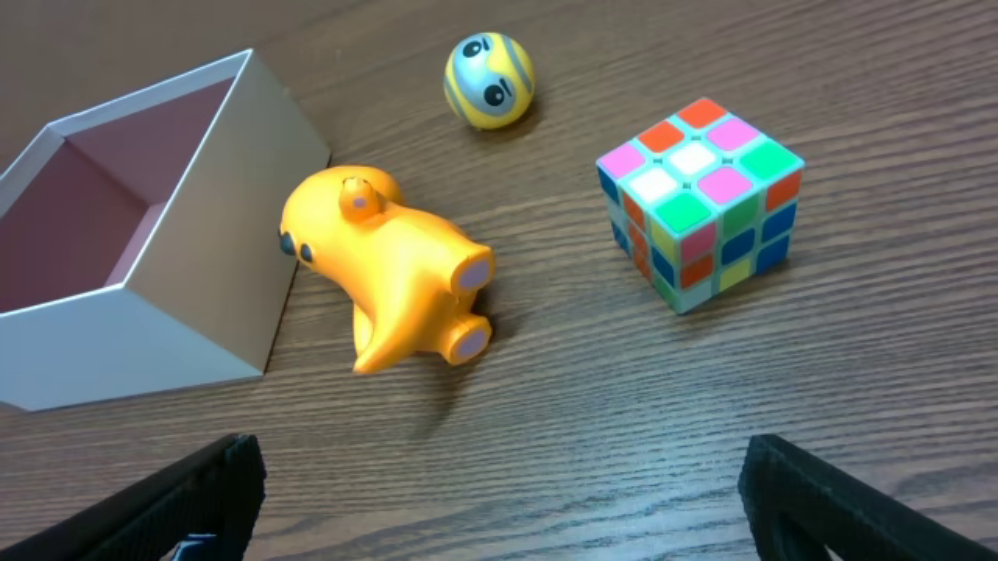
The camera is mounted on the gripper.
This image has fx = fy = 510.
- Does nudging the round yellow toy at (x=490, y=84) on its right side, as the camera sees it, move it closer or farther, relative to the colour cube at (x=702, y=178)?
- farther
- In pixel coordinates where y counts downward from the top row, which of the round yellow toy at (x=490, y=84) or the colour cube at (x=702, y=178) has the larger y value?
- the colour cube
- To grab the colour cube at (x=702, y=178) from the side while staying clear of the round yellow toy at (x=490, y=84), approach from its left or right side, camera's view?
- right
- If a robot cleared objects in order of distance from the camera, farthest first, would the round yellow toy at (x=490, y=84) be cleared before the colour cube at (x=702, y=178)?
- yes
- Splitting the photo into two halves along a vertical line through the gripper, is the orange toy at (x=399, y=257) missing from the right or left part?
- right
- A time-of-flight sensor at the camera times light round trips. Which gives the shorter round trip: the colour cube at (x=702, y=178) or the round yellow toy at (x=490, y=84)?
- the colour cube
